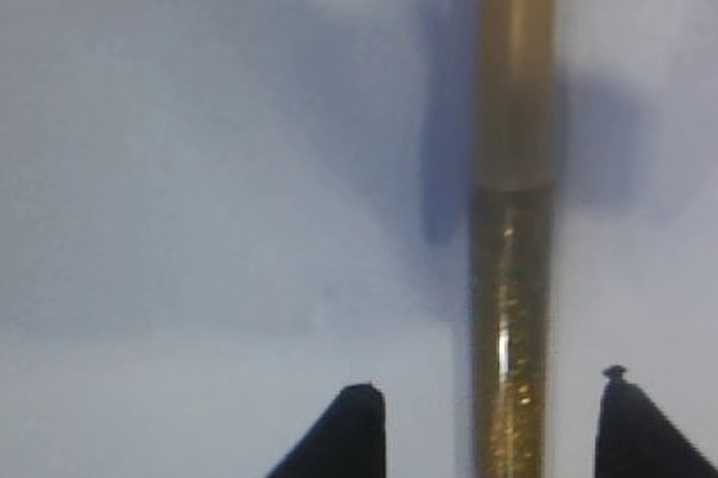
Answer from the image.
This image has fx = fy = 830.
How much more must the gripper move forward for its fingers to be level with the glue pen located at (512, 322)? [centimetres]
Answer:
2.4 cm
